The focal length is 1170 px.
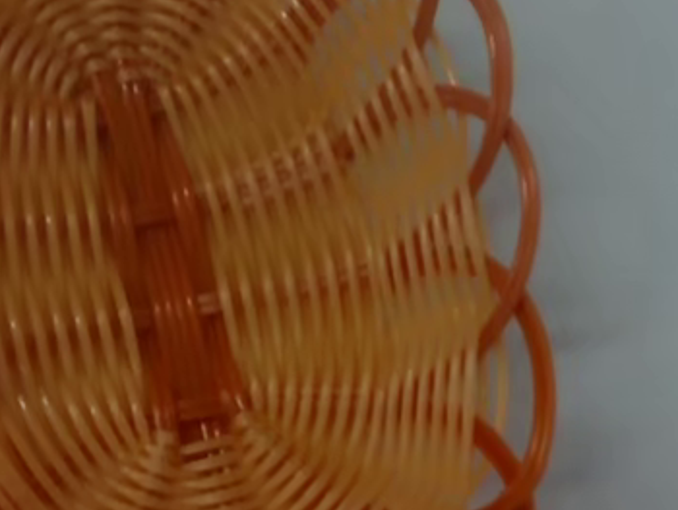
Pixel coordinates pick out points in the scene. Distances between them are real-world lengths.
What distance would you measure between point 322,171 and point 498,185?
4.2 cm

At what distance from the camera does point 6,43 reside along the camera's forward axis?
0.743 ft

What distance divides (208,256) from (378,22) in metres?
0.055

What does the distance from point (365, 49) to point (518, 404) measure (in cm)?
7.5

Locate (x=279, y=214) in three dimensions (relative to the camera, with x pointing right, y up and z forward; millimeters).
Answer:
(-11, 8, 227)

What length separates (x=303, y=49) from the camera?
234 mm

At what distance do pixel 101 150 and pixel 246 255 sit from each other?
0.119ft

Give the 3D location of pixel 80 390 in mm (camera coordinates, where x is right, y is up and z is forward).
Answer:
(-47, -25, 211)

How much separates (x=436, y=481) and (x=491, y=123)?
0.062 m

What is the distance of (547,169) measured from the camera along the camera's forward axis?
0.252 metres

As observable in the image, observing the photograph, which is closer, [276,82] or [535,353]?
[535,353]

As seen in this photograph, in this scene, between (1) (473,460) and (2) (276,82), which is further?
(2) (276,82)

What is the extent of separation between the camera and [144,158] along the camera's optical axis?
23.0 cm

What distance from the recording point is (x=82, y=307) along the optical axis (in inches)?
8.48

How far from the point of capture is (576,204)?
0.250m

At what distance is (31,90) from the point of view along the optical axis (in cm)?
22.8

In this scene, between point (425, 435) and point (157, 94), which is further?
point (157, 94)

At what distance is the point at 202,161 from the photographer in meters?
0.231

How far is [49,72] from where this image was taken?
23.0cm

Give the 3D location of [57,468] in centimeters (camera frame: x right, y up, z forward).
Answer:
(-4.9, -3.7, 20.2)

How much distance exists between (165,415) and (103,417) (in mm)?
11
